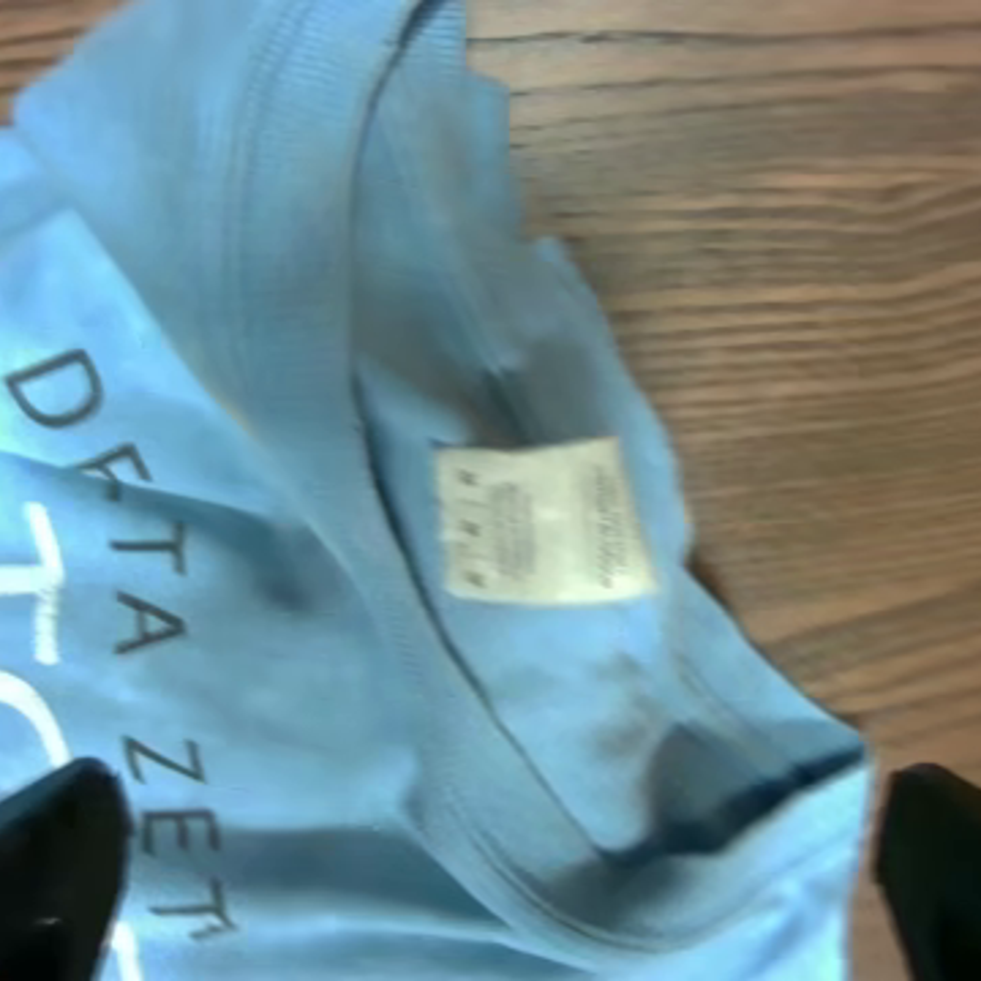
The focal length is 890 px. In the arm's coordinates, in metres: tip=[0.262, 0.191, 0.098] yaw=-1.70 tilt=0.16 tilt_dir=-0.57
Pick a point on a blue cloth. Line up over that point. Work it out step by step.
Blue cloth: at (77, 355)
Where the gripper would land: (471, 511)
Error right in the image ~ -0.070 m
Error up in the image ~ 0.039 m
Image right, in the arm's axes = (cos(yaw), sin(yaw)) = (cos(-1.70), sin(-1.70)) = (-0.129, -0.992)
Image up, in the arm's axes = (-sin(yaw), cos(yaw)) = (0.992, -0.129)
Move = error right * image right + error up * image up = -0.070 * (-0.129, -0.992) + 0.039 * (0.992, -0.129) = (0.048, 0.064) m
Target = tip + move = (0.262, 0.191) + (0.048, 0.064) = (0.310, 0.255) m
Length of the move = sqrt(0.048**2 + 0.064**2) = 0.080 m
Lined up before moving (within 0.02 m)? 0.080 >= 0.02, so no
